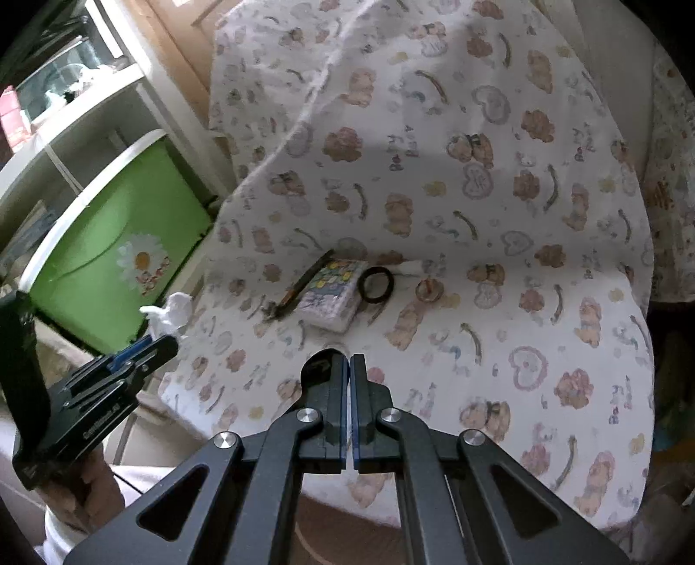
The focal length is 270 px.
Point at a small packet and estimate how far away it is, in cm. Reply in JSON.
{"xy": [329, 303], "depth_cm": 24.4}
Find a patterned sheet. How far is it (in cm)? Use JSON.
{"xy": [447, 134], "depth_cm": 16.5}
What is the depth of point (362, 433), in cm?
7.3
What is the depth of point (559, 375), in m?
0.144
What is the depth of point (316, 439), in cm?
7.2
